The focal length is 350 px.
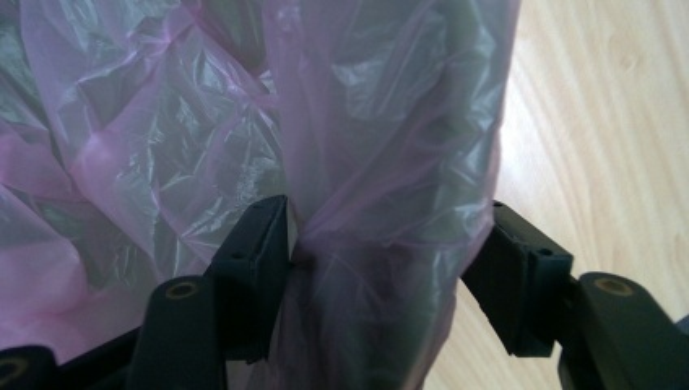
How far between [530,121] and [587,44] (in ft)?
0.22

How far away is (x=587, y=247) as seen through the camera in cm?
28.8

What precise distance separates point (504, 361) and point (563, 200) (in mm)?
145

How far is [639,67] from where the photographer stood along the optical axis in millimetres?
263

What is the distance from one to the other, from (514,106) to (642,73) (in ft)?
0.35

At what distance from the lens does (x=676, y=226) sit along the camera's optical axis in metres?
0.30

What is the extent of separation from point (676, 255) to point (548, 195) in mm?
142

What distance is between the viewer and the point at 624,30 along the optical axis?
0.26 metres

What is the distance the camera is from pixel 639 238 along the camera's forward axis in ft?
0.96

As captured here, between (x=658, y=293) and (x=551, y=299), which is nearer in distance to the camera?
(x=551, y=299)

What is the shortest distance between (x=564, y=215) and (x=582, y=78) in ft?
0.34

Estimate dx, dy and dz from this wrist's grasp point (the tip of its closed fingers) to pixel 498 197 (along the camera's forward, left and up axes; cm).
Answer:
(15.5, -10.9, 0.7)

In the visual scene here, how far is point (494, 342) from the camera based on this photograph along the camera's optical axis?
0.29m

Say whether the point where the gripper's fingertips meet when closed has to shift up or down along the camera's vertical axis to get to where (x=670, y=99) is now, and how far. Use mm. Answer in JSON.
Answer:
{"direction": "up", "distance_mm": 83}

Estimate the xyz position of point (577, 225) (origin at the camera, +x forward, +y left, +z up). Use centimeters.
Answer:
(28.2, -18.9, -2.3)

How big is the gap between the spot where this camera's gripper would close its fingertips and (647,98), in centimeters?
28.6

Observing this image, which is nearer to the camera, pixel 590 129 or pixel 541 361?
pixel 590 129

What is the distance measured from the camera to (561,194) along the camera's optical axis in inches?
10.81

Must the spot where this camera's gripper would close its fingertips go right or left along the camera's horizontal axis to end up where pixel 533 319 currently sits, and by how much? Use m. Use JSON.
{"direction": "right", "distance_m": 0.031}

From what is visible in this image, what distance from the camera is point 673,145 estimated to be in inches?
11.04

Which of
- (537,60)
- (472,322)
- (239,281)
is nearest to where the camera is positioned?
(239,281)

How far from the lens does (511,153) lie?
26.1 cm

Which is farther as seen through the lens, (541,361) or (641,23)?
(541,361)

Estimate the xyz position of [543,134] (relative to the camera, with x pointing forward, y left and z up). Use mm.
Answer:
(262, -150, 46)

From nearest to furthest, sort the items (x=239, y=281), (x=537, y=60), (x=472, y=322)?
1. (x=239, y=281)
2. (x=537, y=60)
3. (x=472, y=322)

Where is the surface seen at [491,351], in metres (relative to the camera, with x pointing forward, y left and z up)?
(0.296, -0.125, -0.132)

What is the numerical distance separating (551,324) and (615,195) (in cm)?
27.4
